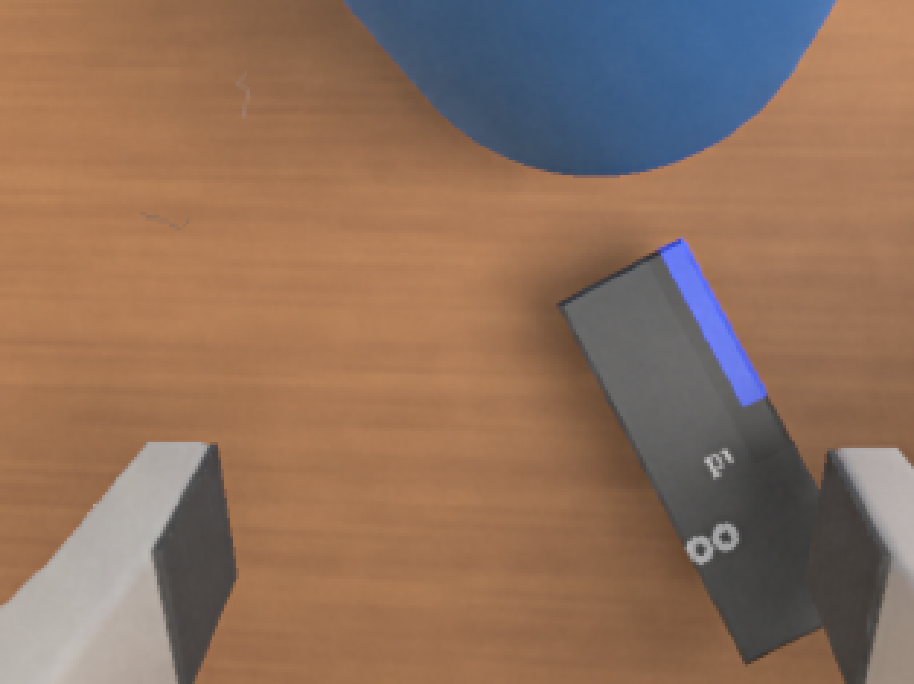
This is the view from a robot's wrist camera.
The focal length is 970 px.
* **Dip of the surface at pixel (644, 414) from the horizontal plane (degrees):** 0
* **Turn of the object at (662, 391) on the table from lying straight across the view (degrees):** 62
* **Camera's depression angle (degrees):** 80
